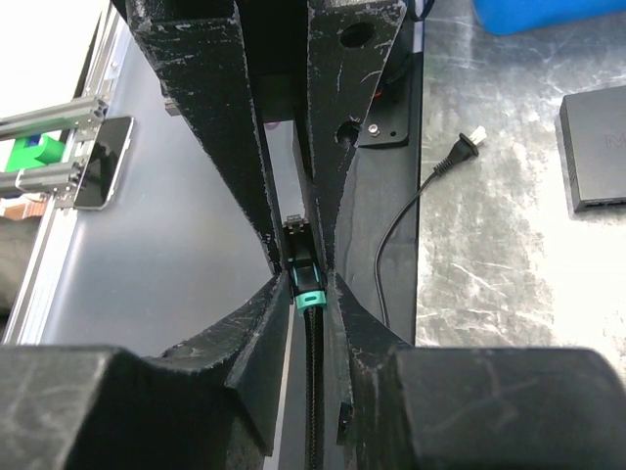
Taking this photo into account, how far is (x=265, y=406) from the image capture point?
82 mm

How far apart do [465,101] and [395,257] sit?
6.95 inches

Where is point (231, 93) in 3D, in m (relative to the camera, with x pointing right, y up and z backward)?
(-0.022, 0.034, -0.093)

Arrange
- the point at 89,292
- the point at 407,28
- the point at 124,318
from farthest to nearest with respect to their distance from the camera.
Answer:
1. the point at 89,292
2. the point at 124,318
3. the point at 407,28

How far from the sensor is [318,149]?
11.5 centimetres

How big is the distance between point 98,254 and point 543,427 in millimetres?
606

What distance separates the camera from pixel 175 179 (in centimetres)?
52.3

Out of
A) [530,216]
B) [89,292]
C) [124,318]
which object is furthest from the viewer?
[89,292]

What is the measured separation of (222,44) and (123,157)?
1.890 ft

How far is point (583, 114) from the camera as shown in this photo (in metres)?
0.321

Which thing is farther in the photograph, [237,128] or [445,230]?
[445,230]

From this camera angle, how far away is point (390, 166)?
0.399 m

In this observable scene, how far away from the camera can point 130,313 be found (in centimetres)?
48.0

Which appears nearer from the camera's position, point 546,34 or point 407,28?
point 546,34

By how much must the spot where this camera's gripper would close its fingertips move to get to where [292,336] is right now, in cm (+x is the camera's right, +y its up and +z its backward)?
(-2.2, -8.4, -23.3)

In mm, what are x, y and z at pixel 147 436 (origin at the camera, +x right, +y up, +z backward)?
(-16, -19, -36)

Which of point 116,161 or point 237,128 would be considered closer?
point 237,128

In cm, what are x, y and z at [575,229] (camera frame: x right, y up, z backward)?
(21.2, 0.3, -31.7)

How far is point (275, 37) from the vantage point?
9.6cm

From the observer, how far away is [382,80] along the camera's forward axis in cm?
41.6

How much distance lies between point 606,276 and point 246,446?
0.329 metres

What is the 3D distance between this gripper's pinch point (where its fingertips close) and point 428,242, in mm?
238

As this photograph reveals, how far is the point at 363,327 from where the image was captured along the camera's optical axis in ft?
0.294

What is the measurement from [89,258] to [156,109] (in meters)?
0.244

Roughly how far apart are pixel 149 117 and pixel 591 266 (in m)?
0.594

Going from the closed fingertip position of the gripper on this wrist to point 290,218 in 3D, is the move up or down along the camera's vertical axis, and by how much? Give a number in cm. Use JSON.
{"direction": "up", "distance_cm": 2.4}

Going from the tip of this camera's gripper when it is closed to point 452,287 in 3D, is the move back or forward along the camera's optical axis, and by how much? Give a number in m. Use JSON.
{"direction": "forward", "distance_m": 0.191}
